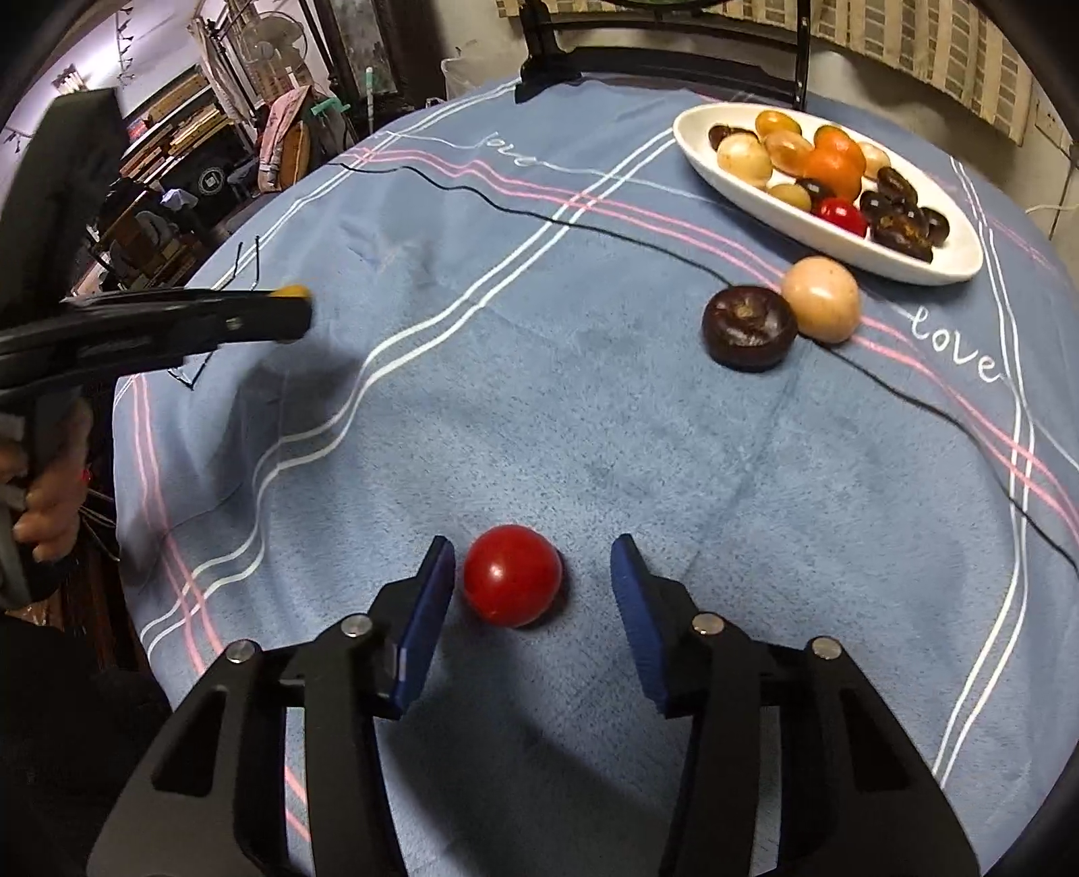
(1) What distance is the round table seen at <607, 419> from the camera at?
Solution: 0.161 m
(2) If you measured from the camera, would the red tomato seen at <513, 575> or the dark brown fruit seen at <749, 328> be closer?
Solution: The red tomato
(3) Measure the width of the red tomato seen at <513, 575> from the image.
Solution: 0.029 m
